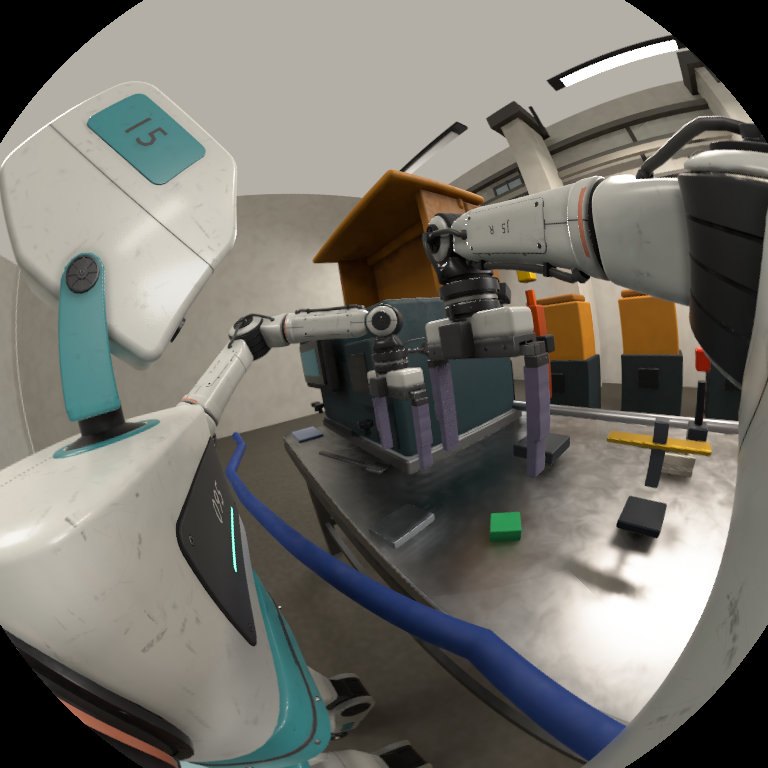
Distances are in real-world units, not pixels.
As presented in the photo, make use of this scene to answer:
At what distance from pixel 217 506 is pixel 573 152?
675.5cm

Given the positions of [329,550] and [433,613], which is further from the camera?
[329,550]

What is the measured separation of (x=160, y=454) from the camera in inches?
3.82

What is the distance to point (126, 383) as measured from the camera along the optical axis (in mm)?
3938

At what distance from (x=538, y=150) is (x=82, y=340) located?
5828 mm

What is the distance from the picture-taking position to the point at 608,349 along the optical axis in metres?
3.931

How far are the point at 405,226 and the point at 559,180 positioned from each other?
485.7 cm

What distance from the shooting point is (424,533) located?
1.766ft

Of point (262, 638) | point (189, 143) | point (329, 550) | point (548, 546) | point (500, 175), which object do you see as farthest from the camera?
point (500, 175)

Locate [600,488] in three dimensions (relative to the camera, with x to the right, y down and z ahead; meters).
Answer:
(0.540, 0.261, 0.496)

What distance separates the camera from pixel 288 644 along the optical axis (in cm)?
18.6

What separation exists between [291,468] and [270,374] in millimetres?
3095

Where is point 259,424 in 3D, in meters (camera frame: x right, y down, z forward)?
(-2.731, 0.888, 5.525)

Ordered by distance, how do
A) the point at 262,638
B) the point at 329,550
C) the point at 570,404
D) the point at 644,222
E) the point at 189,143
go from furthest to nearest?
the point at 570,404 → the point at 329,550 → the point at 189,143 → the point at 262,638 → the point at 644,222

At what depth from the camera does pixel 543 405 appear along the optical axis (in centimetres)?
23.4

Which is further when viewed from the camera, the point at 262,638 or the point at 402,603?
the point at 402,603

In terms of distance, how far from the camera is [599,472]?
0.559m

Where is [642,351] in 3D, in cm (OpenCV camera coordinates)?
(302.9, -38.1, 216.5)

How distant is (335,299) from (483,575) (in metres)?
6.510

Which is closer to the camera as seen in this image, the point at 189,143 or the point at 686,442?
the point at 189,143

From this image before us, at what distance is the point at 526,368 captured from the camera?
0.769 ft

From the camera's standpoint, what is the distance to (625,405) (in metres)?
2.454

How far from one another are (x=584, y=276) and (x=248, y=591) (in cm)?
31.2
